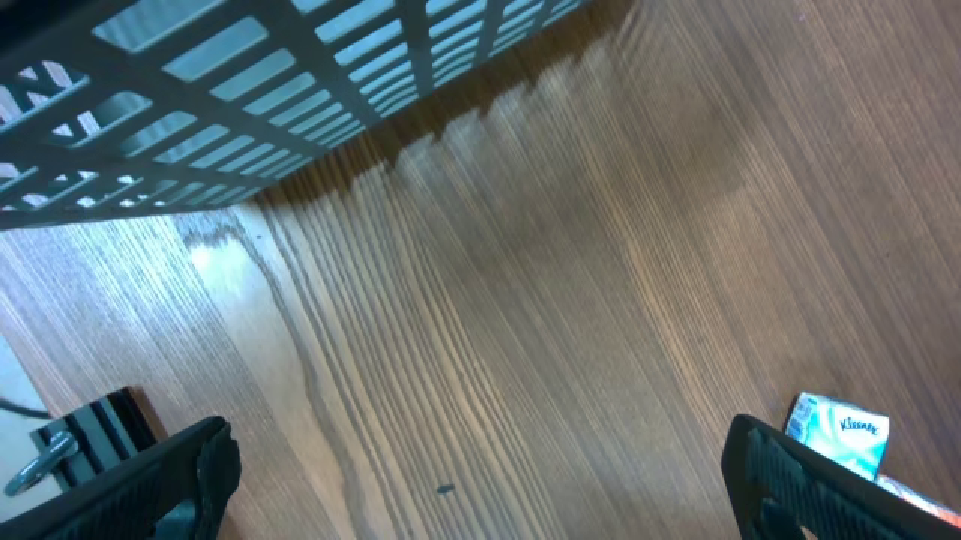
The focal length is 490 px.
What's the along-axis gap between the gripper tips and the light grey slatted basket at pixel x=177, y=98?
(A) 2 inches
(B) 3 inches
(B)
For the gripper to line up with the light grey slatted basket at pixel x=177, y=98, what vertical move in the end effector's frame is needed?
(A) 2 inches up
(B) 2 inches down
(A)
sideways offset the light grey slatted basket at pixel x=177, y=98 vs gripper
(A) 3 inches to the left
(B) 3 inches to the right
(A)
